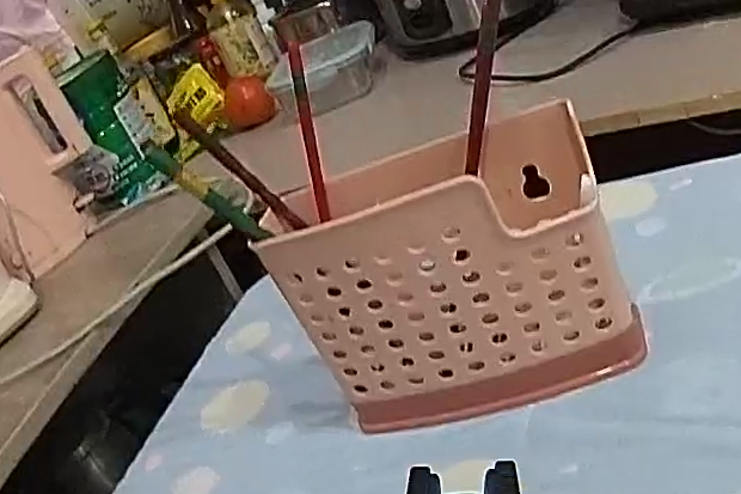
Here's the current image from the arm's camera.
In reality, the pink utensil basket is 18cm wide.
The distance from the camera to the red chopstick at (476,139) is 40cm.
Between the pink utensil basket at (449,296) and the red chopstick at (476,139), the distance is 9cm.
